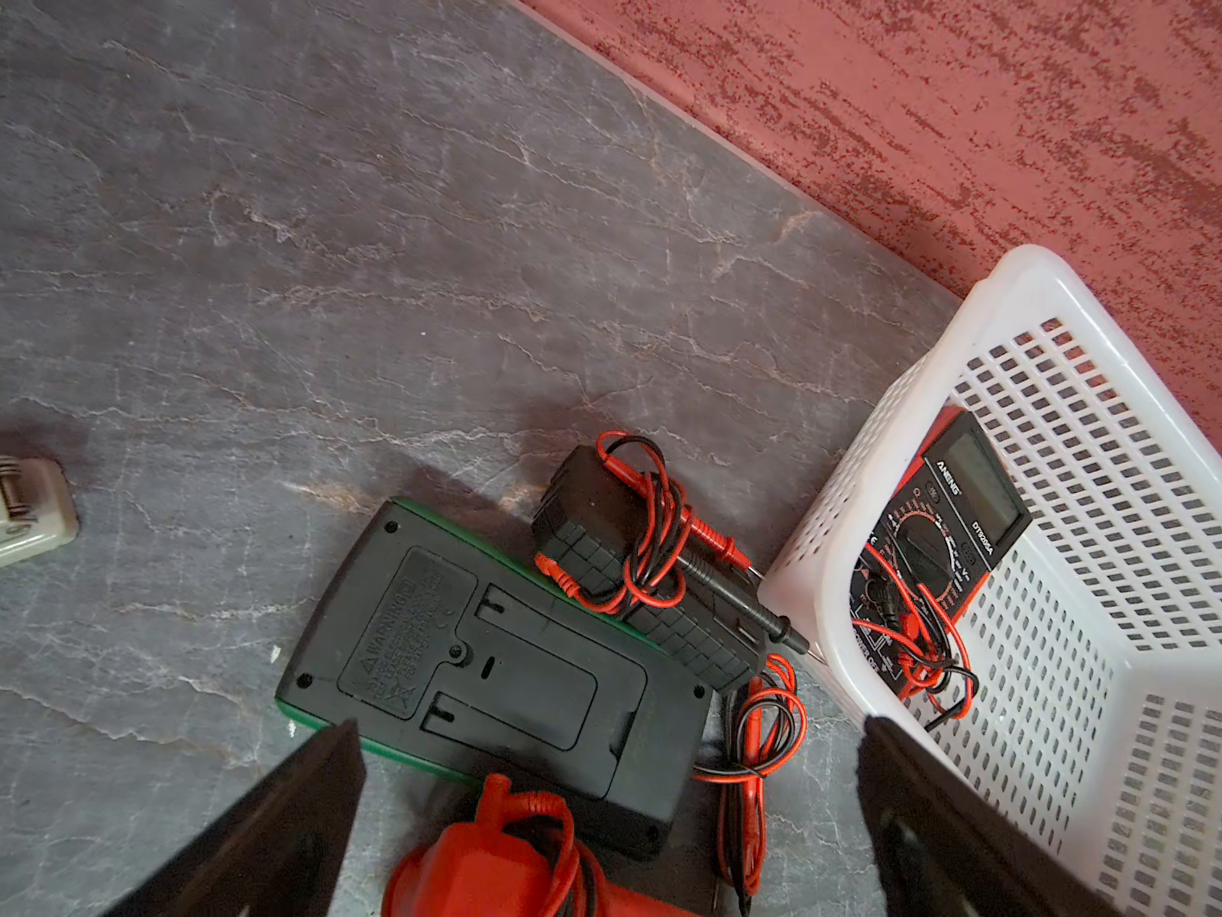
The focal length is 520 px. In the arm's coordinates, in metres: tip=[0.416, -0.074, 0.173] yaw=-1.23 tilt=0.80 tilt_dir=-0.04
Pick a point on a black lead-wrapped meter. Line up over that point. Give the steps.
Black lead-wrapped meter: pixel (632, 555)
Spot straight below the gripper: (497, 666)
Error right in the image ≈ 0.046 m
Error up in the image ≈ 0.040 m
Image right, in the arm's axes = (cos(yaw), sin(yaw)) = (cos(-1.23), sin(-1.23)) = (0.334, -0.942)
Image up, in the arm's axes = (-sin(yaw), cos(yaw)) = (0.942, 0.334)
Move = error right * image right + error up * image up = 0.046 * (0.334, -0.942) + 0.040 * (0.942, 0.334) = (0.053, -0.030) m
Goal = tip + move = (0.416, -0.074) + (0.053, -0.030) = (0.469, -0.104) m
Length of the move = sqrt(0.053^2 + (-0.030)^2) = 0.061 m
Lined up to begin with (within 0.02 m)? 0.061 >= 0.02, so no
